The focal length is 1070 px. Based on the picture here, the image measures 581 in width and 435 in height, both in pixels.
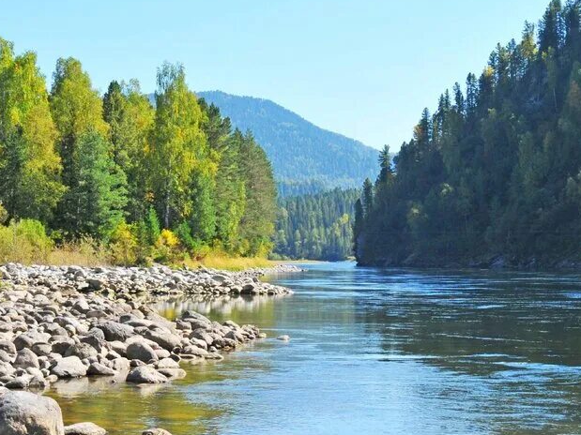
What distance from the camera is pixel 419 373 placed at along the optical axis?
26.7 m

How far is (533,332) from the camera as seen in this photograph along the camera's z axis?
3706 cm

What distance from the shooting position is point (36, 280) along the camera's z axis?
58.2m

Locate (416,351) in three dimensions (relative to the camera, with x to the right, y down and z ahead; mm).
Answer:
(3780, 4021, 32039)

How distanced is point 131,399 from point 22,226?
5585 centimetres

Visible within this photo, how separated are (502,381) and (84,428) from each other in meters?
11.0

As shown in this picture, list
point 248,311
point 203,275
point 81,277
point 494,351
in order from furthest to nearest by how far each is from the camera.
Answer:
point 203,275 > point 81,277 > point 248,311 > point 494,351

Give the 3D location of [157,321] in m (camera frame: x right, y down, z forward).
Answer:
(-4.14, 3.24, 34.11)

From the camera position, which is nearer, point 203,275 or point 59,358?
point 59,358

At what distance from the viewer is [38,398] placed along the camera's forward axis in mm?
16995

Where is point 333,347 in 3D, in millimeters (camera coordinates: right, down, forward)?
(1346, 4015, 33178)

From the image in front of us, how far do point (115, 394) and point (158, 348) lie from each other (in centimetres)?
622

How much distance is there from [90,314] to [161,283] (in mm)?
28129

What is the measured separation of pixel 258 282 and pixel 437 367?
45.7 meters

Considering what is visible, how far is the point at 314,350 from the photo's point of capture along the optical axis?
32.3 metres

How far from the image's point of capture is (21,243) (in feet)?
239

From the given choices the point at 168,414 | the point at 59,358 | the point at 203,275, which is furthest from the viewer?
the point at 203,275

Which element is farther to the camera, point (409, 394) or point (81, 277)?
point (81, 277)

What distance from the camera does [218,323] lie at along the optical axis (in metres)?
36.4

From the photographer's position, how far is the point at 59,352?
28023 mm

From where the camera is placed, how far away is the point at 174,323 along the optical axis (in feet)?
118

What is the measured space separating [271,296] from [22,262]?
1762 cm

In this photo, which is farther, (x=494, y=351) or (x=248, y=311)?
(x=248, y=311)
